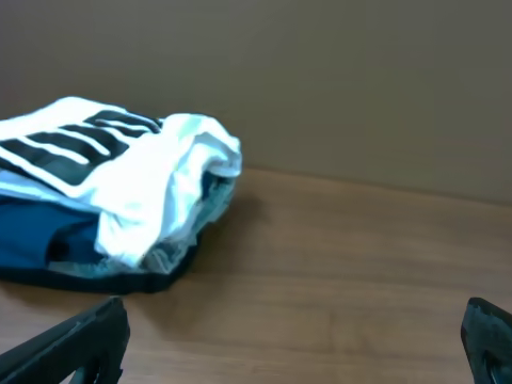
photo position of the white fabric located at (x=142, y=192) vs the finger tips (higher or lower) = higher
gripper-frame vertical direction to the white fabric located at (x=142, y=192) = down
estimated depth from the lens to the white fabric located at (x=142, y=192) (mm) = 301
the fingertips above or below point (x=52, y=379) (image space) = above
